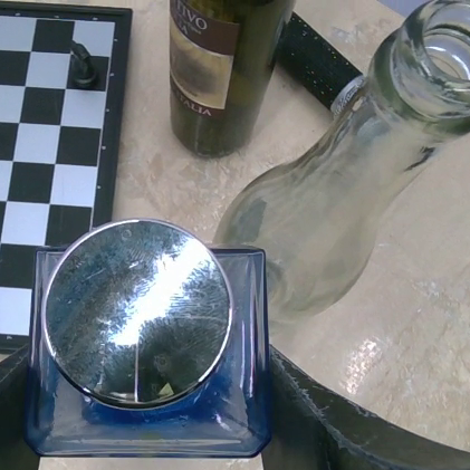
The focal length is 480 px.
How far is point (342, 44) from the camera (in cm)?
45.5
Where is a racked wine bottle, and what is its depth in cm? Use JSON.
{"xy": [223, 30], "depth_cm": 26.7}
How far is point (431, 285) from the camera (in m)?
0.403
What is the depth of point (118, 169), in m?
0.422
